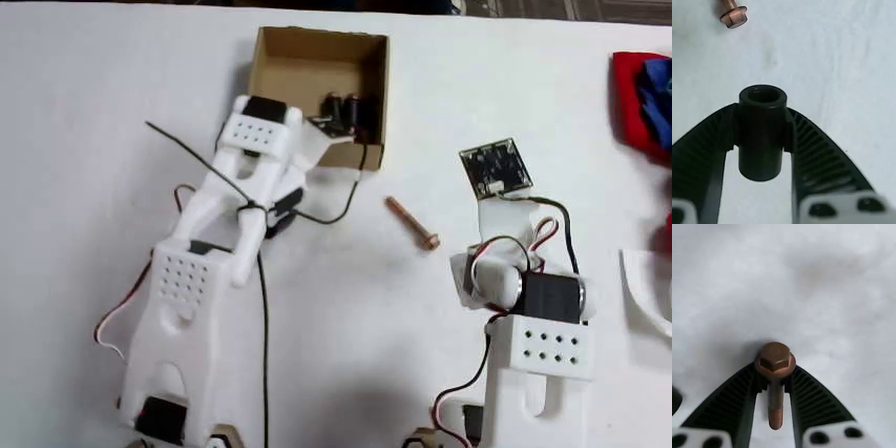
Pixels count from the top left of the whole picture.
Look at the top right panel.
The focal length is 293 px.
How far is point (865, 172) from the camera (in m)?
0.226
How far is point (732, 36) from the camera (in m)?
0.210
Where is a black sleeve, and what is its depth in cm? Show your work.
Location: (762, 141)
Edges: (763, 85), (763, 181)
Apparent size = 181 - 85 = 96 px
True size ~ 4.3 cm
Depth = focal length * true size / apparent size = 293 * 4.3 / 96 = 13.1 cm
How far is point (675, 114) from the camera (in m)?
0.204
